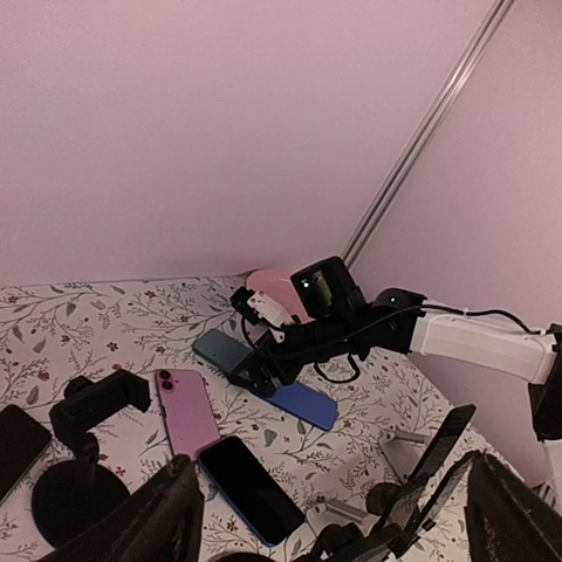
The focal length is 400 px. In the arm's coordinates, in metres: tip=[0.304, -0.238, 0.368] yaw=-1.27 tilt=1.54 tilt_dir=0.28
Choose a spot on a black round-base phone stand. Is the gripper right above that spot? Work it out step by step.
Black round-base phone stand: pixel (67, 508)
Going straight down, the gripper lands: below the picture
Offset right in the picture ≈ -0.109 m
Offset up in the picture ≈ 0.091 m
Picture right, in the arm's axes = (cos(yaw), sin(yaw)) = (cos(-1.27), sin(-1.27)) = (0.296, -0.955)
Picture up, in the arm's axes = (-sin(yaw), cos(yaw)) = (0.955, 0.296)
Move = offset right · picture right + offset up · picture up = -0.109 · (0.296, -0.955) + 0.091 · (0.955, 0.296) = (0.055, 0.131) m
Goal = tip + move = (0.304, -0.238) + (0.055, 0.131) = (0.359, -0.107) m
Length of the move = √(0.055² + 0.131²) = 0.142 m
Lined up (within 0.02 m)? 0.142 ≥ 0.02, so no
